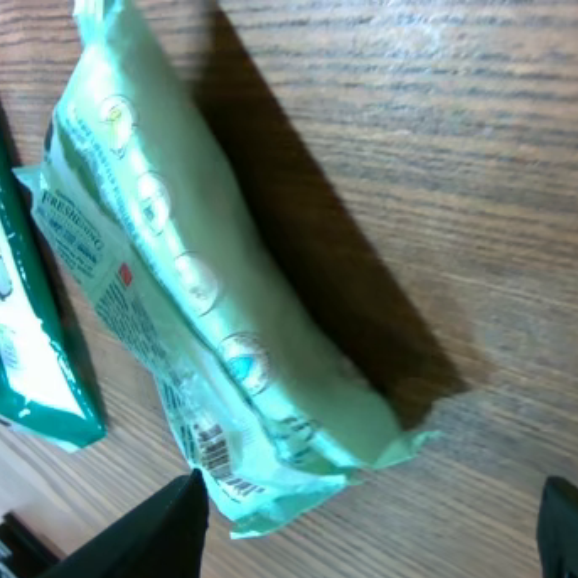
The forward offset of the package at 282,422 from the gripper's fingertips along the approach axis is 0.020 m.
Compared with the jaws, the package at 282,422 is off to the left.
